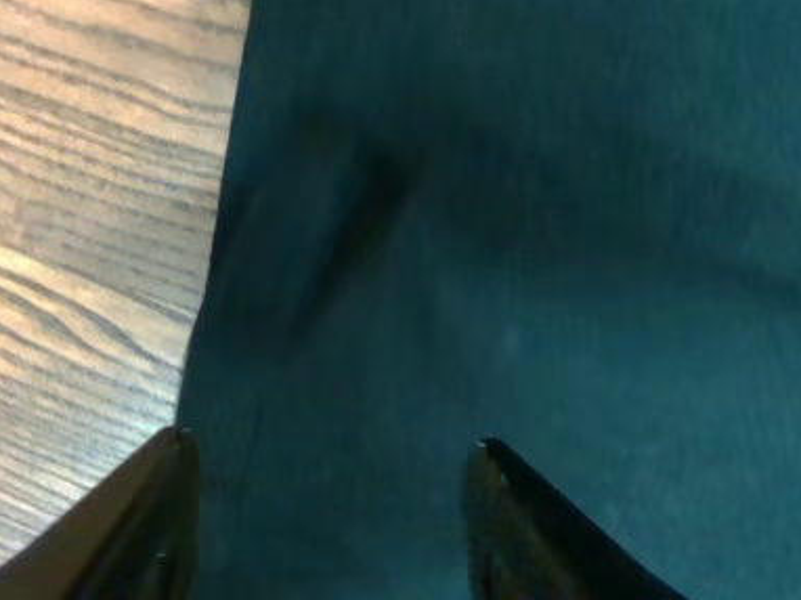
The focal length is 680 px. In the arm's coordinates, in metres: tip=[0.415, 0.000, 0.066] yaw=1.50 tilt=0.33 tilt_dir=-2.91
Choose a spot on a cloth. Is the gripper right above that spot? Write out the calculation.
Cloth: at (611, 223)
Spot straight below the gripper: (362, 321)
Offset right in the image ~ 0.056 m
Offset up in the image ~ 0.026 m
Image right, in the arm's axes = (cos(yaw), sin(yaw)) = (cos(1.50), sin(1.50)) = (0.071, 0.997)
Image up, in the arm's axes = (-sin(yaw), cos(yaw)) = (-0.997, 0.071)
Move = offset right * image right + offset up * image up = 0.056 * (0.071, 0.997) + 0.026 * (-0.997, 0.071) = (-0.022, 0.058) m
Target = tip + move = (0.415, 0.000) + (-0.022, 0.058) = (0.393, 0.058) m
Length of the move = sqrt((-0.022)**2 + 0.058**2) = 0.062 m
Lined up (within 0.02 m)? 0.062 >= 0.02, so no
